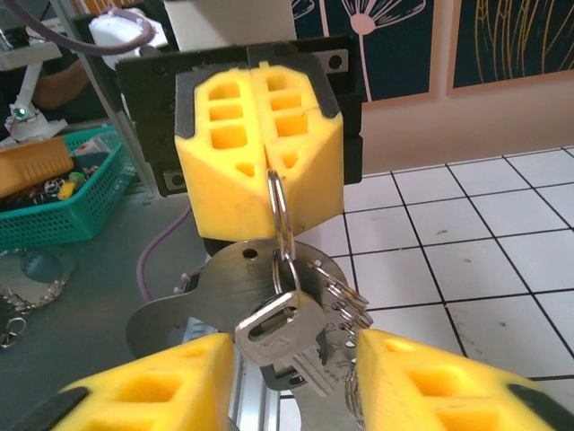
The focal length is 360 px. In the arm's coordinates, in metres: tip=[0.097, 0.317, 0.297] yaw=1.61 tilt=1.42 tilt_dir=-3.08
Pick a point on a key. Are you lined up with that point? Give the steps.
Key: pixel (280, 332)
Where the gripper would land if it went straight down: below the image
Offset right in the image ≈ -0.004 m
Offset up in the image ≈ 0.007 m
Image right, in the arm's axes = (cos(yaw), sin(yaw)) = (cos(1.61), sin(1.61)) = (-0.039, 0.999)
Image up, in the arm's axes = (-sin(yaw), cos(yaw)) = (-0.999, -0.039)
Move = offset right · image right + offset up · image up = -0.004 · (-0.039, 0.999) + 0.007 · (-0.999, -0.039) = (-0.007, -0.004) m
New position = tip + move = (0.097, 0.317) + (-0.007, -0.004) = (0.090, 0.313) m
Length of the move = √((-0.007)² + (-0.004)²) = 0.008 m
Lined up (within 0.02 m)? 0.008 < 0.02, so yes
